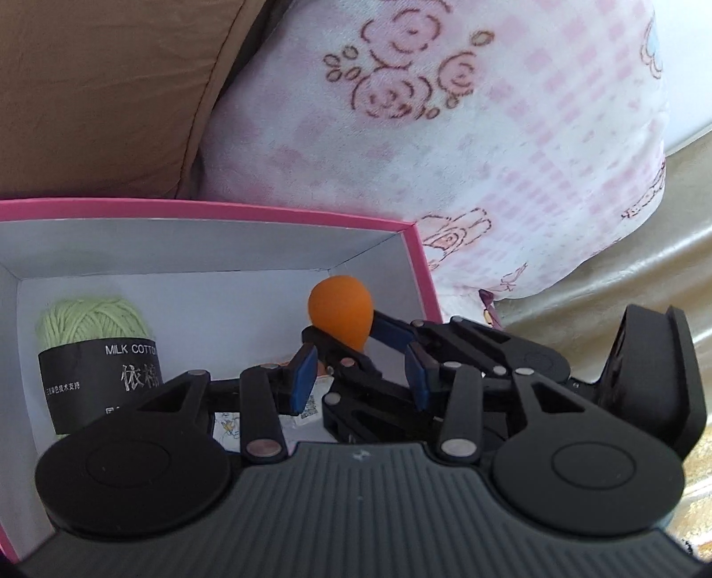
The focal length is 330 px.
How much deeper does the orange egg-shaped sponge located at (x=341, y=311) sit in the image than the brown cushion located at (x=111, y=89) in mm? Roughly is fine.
105
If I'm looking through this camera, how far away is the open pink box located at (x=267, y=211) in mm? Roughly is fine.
168
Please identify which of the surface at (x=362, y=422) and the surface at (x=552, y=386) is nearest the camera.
surface at (x=552, y=386)
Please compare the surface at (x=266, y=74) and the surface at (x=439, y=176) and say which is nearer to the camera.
surface at (x=266, y=74)
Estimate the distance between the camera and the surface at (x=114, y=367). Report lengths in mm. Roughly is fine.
122
